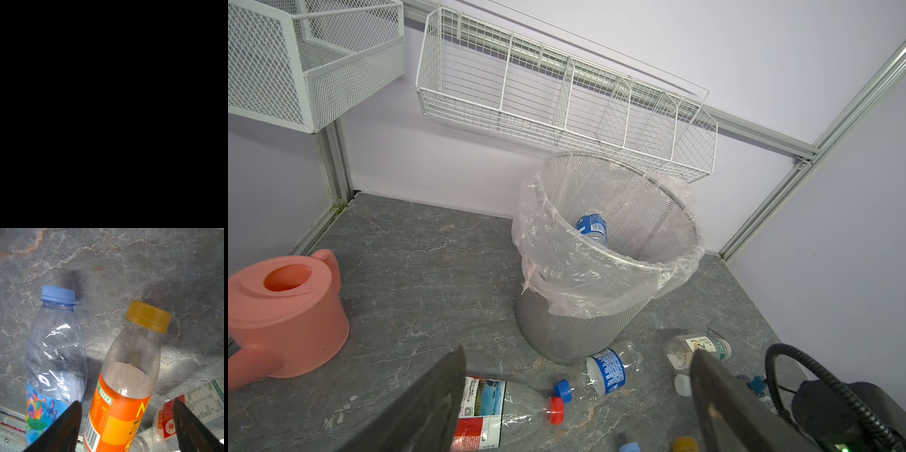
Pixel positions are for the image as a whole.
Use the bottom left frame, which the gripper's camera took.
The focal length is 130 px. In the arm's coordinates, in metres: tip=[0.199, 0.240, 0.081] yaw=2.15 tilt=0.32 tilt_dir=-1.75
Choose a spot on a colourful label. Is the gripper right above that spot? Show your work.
Colourful label: pixel (41, 411)
Going straight down, the gripper lands at: (129, 395)
Error right in the picture ≈ -0.096 m
Error up in the picture ≈ -0.035 m
Picture right, in the arm's axes = (cos(yaw), sin(yaw)) = (cos(2.15), sin(2.15)) = (-0.547, 0.837)
Picture up, in the arm's axes = (-sin(yaw), cos(yaw)) = (-0.837, -0.547)
Move = error right × picture right + error up × picture up = -0.096 × (-0.547, 0.837) + (-0.035) × (-0.837, -0.547) = (0.082, -0.061) m
Goal = tip + move = (0.199, 0.240) + (0.082, -0.061) = (0.281, 0.179) m
Distance to move = √(0.082² + (-0.061)²) = 0.102 m
Lined up (within 0.02 m)? 0.102 ≥ 0.02, so no
